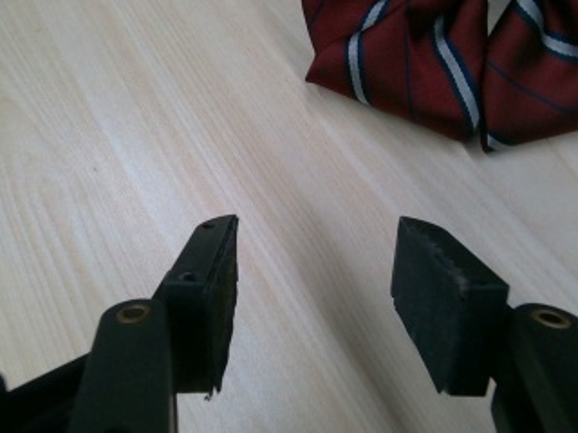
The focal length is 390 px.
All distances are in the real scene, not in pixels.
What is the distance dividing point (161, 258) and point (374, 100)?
0.343 feet

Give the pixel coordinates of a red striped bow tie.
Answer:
(474, 62)

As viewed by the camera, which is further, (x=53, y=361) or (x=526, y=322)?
(x=53, y=361)

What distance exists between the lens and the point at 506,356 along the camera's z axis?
6.9cm

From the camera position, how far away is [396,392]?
0.140 metres

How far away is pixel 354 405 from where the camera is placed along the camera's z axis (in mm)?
141

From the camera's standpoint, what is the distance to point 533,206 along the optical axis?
0.146m

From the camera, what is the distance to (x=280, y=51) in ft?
0.556

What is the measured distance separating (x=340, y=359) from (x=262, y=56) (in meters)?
0.128

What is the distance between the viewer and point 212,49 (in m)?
0.174

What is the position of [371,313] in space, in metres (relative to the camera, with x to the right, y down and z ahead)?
(0.030, 0.036, 0.146)

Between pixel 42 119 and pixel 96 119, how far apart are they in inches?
1.10

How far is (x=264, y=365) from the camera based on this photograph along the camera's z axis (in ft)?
0.484

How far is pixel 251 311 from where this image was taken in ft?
0.497

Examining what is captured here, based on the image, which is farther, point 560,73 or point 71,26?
point 71,26

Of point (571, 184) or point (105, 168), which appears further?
point (105, 168)

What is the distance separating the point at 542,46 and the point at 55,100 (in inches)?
7.91

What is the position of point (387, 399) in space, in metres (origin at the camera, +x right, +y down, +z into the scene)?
(0.035, 0.065, 0.140)
